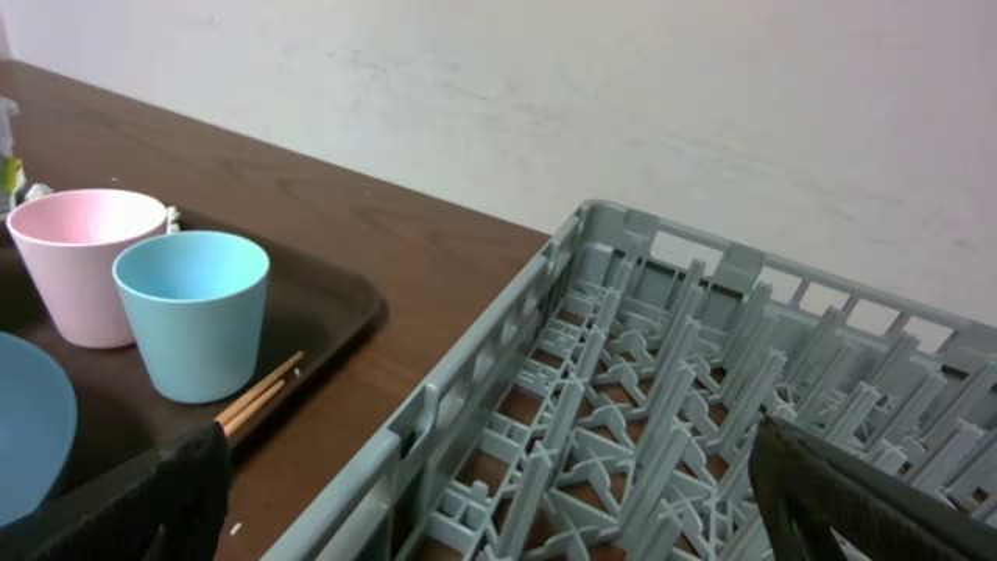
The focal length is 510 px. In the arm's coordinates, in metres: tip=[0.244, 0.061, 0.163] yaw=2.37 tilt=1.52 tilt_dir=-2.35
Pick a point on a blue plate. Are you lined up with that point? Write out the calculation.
Blue plate: pixel (36, 388)
Going straight down, the gripper lands: below the image
Error right in the image ~ -0.205 m
Error up in the image ~ 0.120 m
Image right, in the arm's axes = (cos(yaw), sin(yaw)) = (cos(2.37), sin(2.37)) = (-0.717, 0.697)
Image up, in the arm's axes = (-sin(yaw), cos(yaw)) = (-0.697, -0.717)
Move = error right * image right + error up * image up = -0.205 * (-0.717, 0.697) + 0.120 * (-0.697, -0.717) = (0.063, -0.229) m
New position = tip + move = (0.244, 0.061) + (0.063, -0.229) = (0.307, -0.168) m
Length of the move = sqrt(0.063**2 + (-0.229)**2) = 0.238 m
Lined up (within 0.02 m)? 0.238 >= 0.02, so no
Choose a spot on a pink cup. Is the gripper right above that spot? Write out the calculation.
Pink cup: pixel (73, 228)
Going straight down, the gripper lands: below the image
Error right in the image ~ -0.256 m
Error up in the image ~ 0.224 m
Image right, in the arm's axes = (cos(yaw), sin(yaw)) = (cos(2.37), sin(2.37)) = (-0.717, 0.697)
Image up, in the arm's axes = (-sin(yaw), cos(yaw)) = (-0.697, -0.717)
Move = error right * image right + error up * image up = -0.256 * (-0.717, 0.697) + 0.224 * (-0.697, -0.717) = (0.027, -0.339) m
New position = tip + move = (0.244, 0.061) + (0.027, -0.339) = (0.271, -0.278) m
Length of the move = sqrt(0.027**2 + (-0.339)**2) = 0.340 m
Lined up (within 0.02 m)? 0.340 >= 0.02, so no
